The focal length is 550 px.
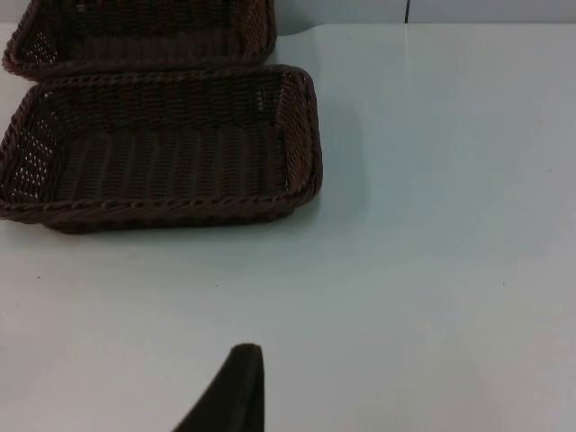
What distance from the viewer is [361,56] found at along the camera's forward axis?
679 millimetres

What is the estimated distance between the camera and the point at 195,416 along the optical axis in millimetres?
85

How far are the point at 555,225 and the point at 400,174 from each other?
145 millimetres

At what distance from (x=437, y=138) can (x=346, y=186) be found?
4.70 inches

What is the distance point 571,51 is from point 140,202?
539mm

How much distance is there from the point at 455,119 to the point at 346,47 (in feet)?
0.603

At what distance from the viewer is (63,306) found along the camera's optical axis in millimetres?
463

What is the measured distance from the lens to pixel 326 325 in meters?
0.436

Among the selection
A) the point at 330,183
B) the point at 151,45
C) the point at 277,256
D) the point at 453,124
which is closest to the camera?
the point at 277,256

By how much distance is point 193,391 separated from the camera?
407mm

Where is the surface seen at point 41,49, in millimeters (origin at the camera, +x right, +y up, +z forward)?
(-282, 211, 638)

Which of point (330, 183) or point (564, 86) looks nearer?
point (330, 183)

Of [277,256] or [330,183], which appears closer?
[277,256]

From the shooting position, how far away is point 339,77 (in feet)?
2.140

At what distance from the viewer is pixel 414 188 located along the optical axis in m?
0.528

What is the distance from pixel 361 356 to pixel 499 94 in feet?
1.188

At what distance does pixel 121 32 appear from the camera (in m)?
0.714

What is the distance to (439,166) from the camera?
547mm

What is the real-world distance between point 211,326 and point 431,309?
0.177m

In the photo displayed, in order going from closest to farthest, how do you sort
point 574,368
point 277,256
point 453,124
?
point 574,368, point 277,256, point 453,124

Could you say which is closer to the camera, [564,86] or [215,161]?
[215,161]

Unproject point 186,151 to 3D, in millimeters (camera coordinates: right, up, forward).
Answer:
(-103, 82, 563)

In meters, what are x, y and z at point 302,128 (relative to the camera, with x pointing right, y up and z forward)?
(0.015, 0.097, 0.513)
